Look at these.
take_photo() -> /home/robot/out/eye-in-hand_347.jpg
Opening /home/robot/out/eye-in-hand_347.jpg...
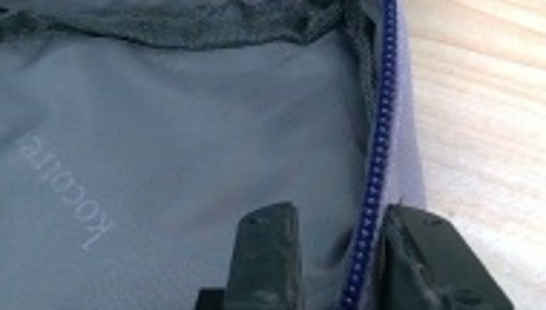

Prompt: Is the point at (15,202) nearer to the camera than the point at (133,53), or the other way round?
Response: the point at (15,202)

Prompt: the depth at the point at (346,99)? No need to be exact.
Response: 14 centimeters

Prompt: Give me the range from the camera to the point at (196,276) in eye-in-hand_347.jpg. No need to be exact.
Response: 12 centimeters

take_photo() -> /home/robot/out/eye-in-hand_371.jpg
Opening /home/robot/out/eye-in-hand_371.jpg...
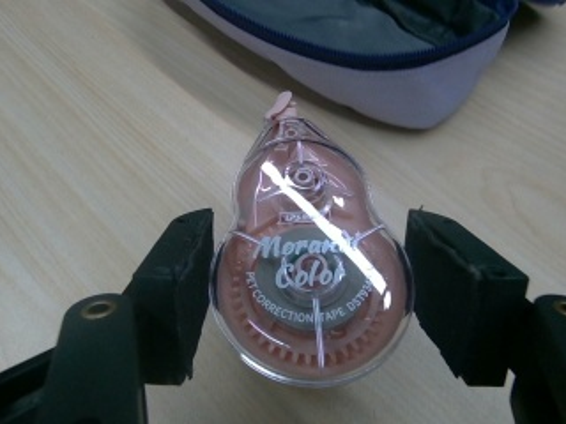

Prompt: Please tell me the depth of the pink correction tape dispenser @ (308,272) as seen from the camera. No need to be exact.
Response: 8 centimeters

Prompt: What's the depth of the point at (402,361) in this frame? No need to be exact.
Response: 14 centimeters

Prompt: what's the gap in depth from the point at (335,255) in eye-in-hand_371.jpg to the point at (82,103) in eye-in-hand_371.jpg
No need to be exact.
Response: 11 centimeters

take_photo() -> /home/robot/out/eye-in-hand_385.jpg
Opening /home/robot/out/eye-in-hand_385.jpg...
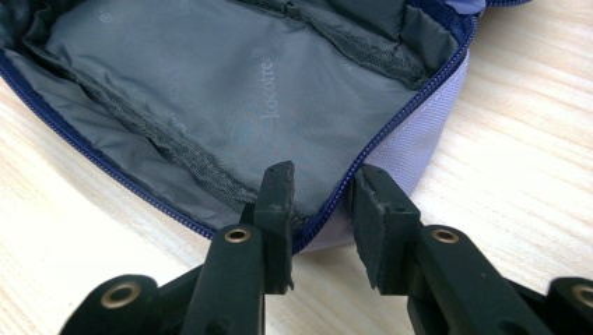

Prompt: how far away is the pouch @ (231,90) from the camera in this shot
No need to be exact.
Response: 16 centimeters

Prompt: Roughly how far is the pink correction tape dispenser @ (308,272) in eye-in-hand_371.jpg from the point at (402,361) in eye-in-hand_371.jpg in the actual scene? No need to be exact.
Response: 8 centimeters

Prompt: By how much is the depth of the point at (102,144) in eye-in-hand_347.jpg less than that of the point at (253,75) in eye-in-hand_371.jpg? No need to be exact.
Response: 7 centimeters

